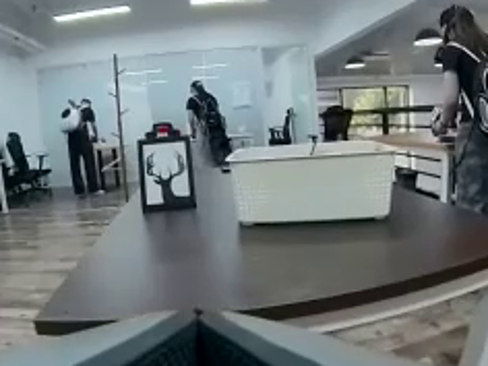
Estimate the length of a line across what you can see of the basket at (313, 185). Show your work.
Physical size ≈ 33.2 cm
Edges: (233, 186), (394, 178)
Size in pixels = sqrt((394 - 233)^2 + (186 - 178)^2) = 161 px
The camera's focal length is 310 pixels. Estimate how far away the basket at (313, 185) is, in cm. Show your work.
Depth = focal length * physical size / size in pixels = 310 * 33.2 / 161 = 63.9 cm
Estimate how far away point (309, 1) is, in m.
5.12
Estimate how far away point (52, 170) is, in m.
5.45
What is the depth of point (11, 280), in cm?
203.7
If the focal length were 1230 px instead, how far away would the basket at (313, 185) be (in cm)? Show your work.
Depth = focal length * physical size / size in pixels = 1230 * 33.2 / 161 = 253.6 cm
